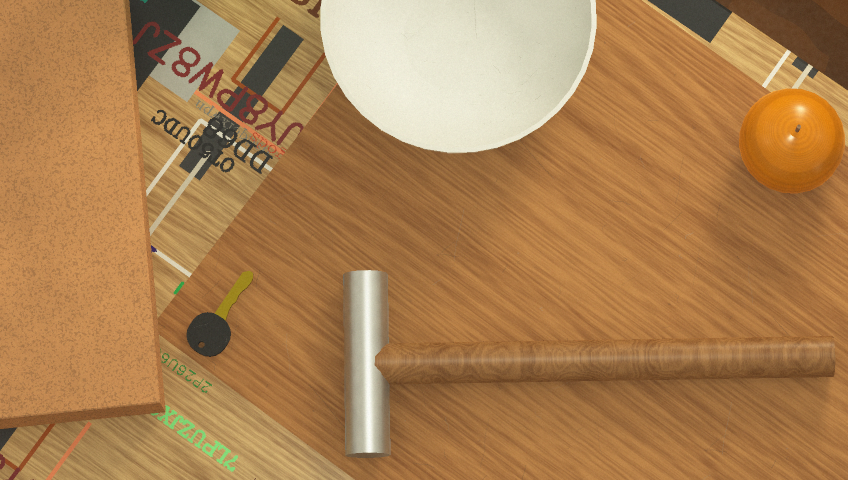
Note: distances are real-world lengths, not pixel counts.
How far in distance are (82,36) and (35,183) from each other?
0.309 ft

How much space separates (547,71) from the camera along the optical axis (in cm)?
201.3

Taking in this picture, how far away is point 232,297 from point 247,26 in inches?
6.70

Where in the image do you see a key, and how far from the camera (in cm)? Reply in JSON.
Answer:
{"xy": [216, 322], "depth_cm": 199.8}

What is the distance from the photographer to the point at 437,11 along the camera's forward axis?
6.668ft

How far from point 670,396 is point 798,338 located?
85 mm

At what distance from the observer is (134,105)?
6.526 ft

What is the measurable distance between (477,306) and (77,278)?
242 millimetres

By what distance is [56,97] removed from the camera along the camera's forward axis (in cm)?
198.3

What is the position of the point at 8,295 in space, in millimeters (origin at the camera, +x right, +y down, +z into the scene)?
(-247, 33, 1961)

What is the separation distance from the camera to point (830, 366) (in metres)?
1.972

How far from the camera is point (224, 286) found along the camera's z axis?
200.5 centimetres

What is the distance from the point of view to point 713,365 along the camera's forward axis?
77.61 inches

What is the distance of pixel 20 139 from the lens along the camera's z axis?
77.89 inches

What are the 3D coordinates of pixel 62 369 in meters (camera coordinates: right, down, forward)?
(-0.214, 0.077, 1.953)
